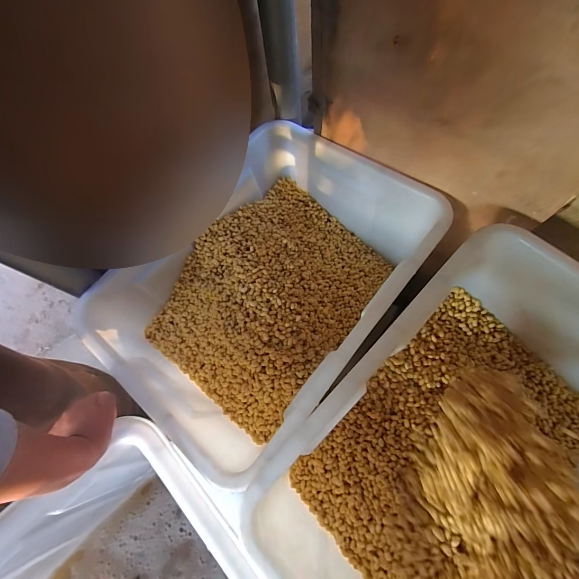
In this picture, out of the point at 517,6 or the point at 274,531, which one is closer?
the point at 517,6

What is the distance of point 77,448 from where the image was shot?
385 mm

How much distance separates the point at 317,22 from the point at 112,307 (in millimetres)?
635

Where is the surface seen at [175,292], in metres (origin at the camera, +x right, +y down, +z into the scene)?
(-0.267, 0.008, 0.697)

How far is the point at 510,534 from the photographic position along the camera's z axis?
0.372m

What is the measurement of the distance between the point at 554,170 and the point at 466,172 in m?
0.115

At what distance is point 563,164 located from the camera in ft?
1.256

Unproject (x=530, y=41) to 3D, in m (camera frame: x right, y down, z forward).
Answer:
(0.259, -0.266, 0.319)

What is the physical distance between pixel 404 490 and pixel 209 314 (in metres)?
0.476

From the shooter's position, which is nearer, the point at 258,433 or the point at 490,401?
the point at 490,401

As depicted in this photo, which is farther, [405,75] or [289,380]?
[289,380]

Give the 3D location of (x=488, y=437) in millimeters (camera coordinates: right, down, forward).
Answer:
(274, 203, 408)

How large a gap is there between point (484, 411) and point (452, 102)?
1.449 ft

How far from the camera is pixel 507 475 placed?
14.88 inches

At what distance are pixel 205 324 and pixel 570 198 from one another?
656 mm

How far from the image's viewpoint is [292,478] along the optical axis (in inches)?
22.56

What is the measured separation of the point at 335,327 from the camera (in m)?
0.626

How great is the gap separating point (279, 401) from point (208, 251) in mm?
358

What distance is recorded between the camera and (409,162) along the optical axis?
554 mm

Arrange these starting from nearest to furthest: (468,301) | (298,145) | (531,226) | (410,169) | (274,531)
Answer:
(274,531) → (531,226) → (410,169) → (468,301) → (298,145)

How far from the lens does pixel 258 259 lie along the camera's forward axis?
0.658 meters

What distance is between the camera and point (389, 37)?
0.409 metres

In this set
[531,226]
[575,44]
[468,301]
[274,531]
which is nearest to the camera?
[575,44]
